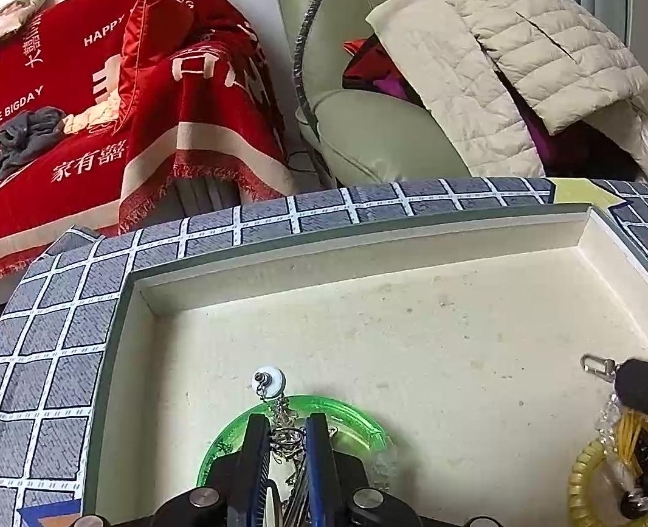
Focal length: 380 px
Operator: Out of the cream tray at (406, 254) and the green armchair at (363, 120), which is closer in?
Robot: cream tray
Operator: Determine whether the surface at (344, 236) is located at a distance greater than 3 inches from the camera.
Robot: Yes
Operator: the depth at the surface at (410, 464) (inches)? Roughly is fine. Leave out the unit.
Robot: 5
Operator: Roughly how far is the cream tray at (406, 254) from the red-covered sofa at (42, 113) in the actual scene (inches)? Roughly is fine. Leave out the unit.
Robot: 50
